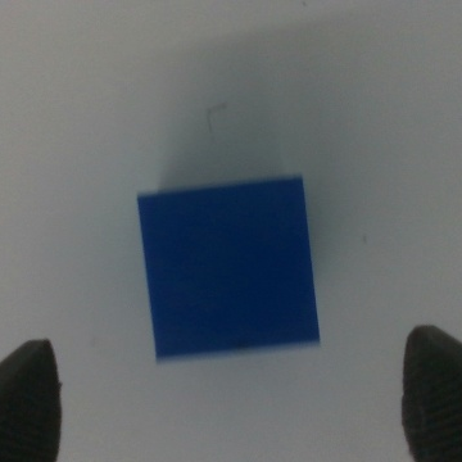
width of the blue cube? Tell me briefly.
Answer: 2.0 inches wide.
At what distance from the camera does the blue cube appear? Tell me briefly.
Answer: Close to 6.9 inches.
